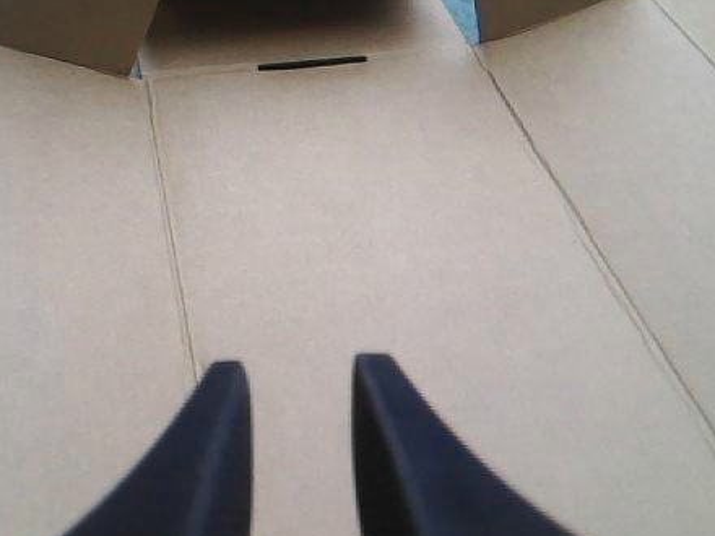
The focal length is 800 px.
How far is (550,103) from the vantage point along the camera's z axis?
0.422m

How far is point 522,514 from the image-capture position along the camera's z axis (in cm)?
7.9

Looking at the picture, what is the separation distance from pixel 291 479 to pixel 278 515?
0.013 m

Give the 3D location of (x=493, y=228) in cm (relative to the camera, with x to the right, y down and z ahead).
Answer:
(6.0, -1.8, 36.5)

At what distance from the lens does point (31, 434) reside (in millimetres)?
275

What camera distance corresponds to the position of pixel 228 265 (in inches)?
13.24

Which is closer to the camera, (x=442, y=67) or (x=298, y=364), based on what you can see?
(x=298, y=364)

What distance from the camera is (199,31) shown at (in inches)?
16.98

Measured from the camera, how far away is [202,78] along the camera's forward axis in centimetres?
41.0

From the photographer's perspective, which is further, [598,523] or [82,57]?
[82,57]

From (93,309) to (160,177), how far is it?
79mm

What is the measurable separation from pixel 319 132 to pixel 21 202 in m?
0.144

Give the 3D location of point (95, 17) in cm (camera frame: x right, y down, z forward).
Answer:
(-13.0, -12.5, 38.3)

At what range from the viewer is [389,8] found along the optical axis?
0.463 meters

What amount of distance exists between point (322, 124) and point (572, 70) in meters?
0.145

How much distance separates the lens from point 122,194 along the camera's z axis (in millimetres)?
351
